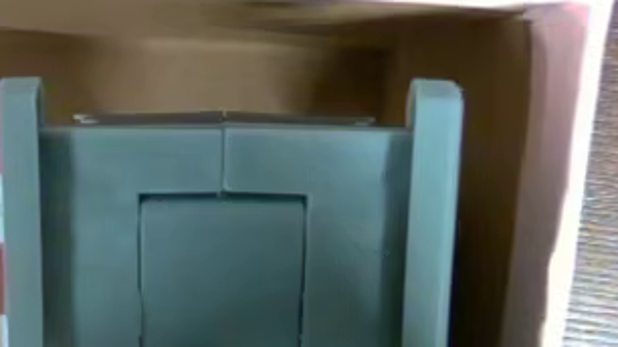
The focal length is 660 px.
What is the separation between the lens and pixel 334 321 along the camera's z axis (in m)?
0.076

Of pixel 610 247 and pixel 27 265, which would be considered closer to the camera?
pixel 27 265

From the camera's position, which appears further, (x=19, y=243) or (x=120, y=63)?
(x=120, y=63)

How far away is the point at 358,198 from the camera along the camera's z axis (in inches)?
2.98

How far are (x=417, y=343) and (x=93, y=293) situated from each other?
3.7 cm

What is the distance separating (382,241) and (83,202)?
0.112ft

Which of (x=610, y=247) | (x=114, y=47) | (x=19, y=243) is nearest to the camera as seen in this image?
(x=19, y=243)

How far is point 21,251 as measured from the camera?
0.070 m

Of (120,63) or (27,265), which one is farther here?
(120,63)

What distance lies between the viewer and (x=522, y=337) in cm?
8.2

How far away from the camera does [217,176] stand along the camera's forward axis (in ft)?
0.240

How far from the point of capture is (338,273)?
76mm

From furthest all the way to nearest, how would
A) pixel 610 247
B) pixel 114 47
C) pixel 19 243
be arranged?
pixel 610 247 → pixel 114 47 → pixel 19 243

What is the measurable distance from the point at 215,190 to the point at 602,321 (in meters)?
0.148

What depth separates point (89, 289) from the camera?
72 millimetres

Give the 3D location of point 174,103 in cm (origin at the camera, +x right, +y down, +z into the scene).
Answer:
(-3.5, -1.8, 16.7)

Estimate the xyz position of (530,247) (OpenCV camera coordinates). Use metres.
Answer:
(0.025, 0.009, 0.082)

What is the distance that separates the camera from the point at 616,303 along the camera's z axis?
0.612 feet

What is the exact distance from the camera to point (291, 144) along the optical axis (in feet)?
0.243

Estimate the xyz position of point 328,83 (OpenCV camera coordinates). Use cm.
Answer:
(0.4, -2.2, 16.9)
